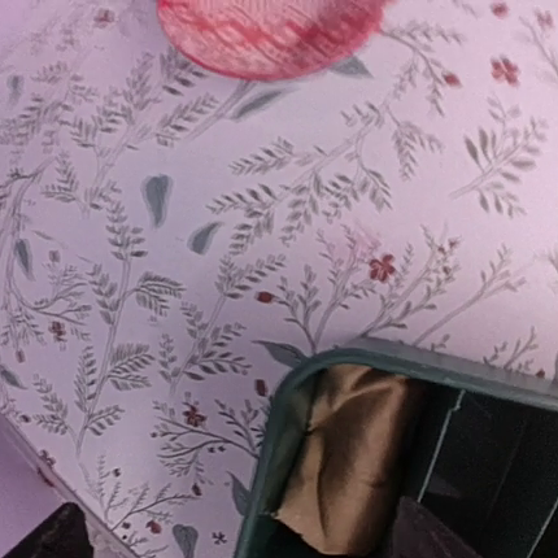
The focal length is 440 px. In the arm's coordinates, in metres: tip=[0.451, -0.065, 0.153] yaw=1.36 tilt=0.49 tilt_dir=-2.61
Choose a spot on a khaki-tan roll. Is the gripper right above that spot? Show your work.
Khaki-tan roll: pixel (351, 457)
Spot straight below the gripper: (324, 398)
Error right in the image ≈ 0.015 m
Error up in the image ≈ -0.023 m
Image right, in the arm's axes = (cos(yaw), sin(yaw)) = (cos(1.36), sin(1.36)) = (0.209, 0.978)
Image up, in the arm's axes = (-sin(yaw), cos(yaw)) = (-0.978, 0.209)
Move = error right × image right + error up × image up = 0.015 × (0.209, 0.978) + (-0.023) × (-0.978, 0.209) = (0.026, 0.010) m
New position = tip + move = (0.451, -0.065) + (0.026, 0.010) = (0.477, -0.055) m
Length of the move = √(0.026² + 0.010²) = 0.028 m
Lined up (within 0.02 m)? 0.028 ≥ 0.02, so no
